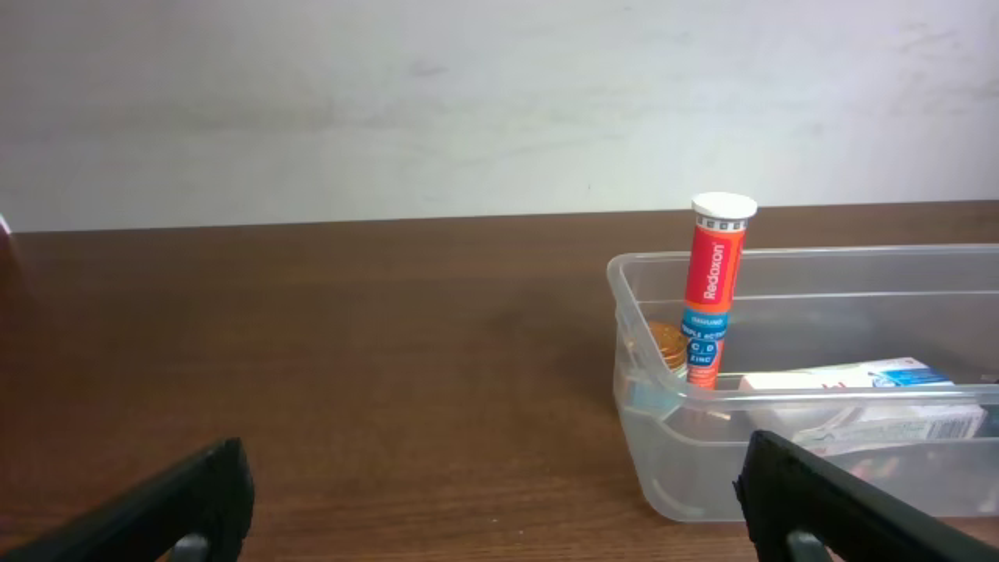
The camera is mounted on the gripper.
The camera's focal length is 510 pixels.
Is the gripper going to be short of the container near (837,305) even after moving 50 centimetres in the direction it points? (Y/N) N
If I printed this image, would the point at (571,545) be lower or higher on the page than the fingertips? lower
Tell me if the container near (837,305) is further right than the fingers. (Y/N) Y
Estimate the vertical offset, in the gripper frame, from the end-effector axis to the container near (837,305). 8.5 centimetres down
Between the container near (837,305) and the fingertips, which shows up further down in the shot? the fingertips
